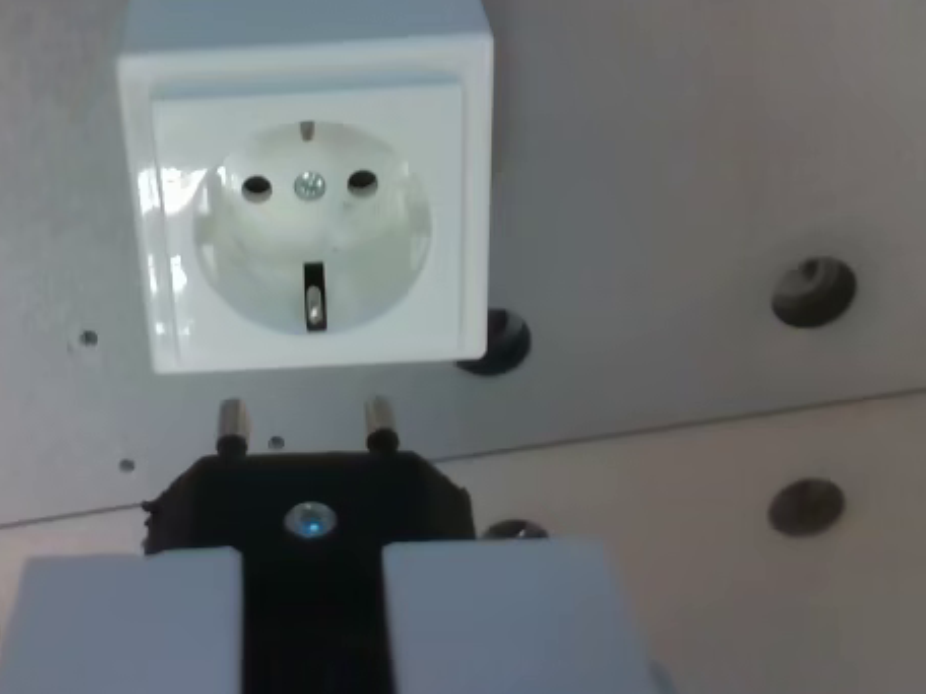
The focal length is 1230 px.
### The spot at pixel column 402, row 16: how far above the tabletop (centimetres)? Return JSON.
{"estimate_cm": 3.5}

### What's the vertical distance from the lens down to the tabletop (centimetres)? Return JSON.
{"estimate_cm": 23.3}

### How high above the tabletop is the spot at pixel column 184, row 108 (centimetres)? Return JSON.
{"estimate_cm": 5.0}

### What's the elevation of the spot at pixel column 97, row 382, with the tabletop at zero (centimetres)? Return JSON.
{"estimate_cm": 0.0}

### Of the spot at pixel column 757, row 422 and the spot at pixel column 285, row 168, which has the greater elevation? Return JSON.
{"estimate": "spot at pixel column 285, row 168"}

